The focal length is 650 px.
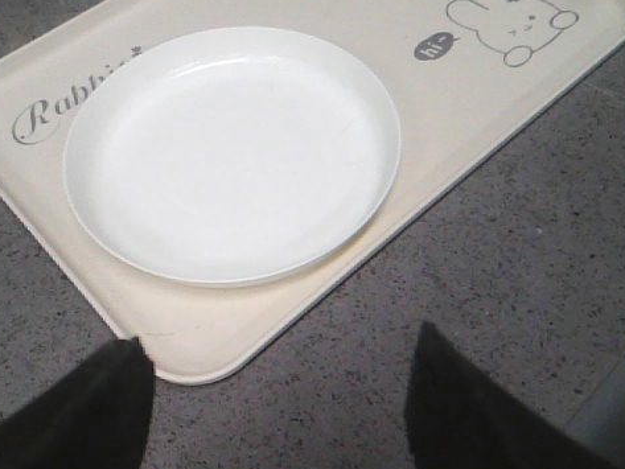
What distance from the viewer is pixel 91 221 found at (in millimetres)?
331

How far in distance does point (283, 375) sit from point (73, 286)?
119mm

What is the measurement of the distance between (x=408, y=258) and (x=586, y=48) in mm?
191

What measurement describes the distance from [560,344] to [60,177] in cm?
27.7

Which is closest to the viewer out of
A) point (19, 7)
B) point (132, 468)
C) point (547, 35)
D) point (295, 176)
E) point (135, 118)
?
point (132, 468)

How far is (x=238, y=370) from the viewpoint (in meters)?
0.298

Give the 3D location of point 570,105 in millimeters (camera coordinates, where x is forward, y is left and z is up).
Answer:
(384, -148, 74)

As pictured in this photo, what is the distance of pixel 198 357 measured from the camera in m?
0.301

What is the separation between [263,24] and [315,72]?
6.6 centimetres

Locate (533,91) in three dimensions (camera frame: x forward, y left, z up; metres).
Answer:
(0.391, -0.129, 0.084)

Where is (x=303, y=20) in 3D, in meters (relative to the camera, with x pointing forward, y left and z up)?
(0.436, 0.006, 0.143)

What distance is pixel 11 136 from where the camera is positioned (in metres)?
0.384

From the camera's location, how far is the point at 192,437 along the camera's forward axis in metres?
0.281

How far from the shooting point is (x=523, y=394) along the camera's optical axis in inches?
11.37

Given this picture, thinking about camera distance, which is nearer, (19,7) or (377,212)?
(377,212)

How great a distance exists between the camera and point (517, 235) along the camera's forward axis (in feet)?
1.100

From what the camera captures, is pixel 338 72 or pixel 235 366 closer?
pixel 235 366

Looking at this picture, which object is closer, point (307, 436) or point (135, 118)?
point (307, 436)

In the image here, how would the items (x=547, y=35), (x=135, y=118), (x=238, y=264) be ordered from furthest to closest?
(x=547, y=35), (x=135, y=118), (x=238, y=264)

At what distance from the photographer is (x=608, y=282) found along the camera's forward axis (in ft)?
1.045

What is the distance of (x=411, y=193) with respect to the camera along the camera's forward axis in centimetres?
35.1

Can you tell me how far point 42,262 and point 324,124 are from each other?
173mm

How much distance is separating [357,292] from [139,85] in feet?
0.615
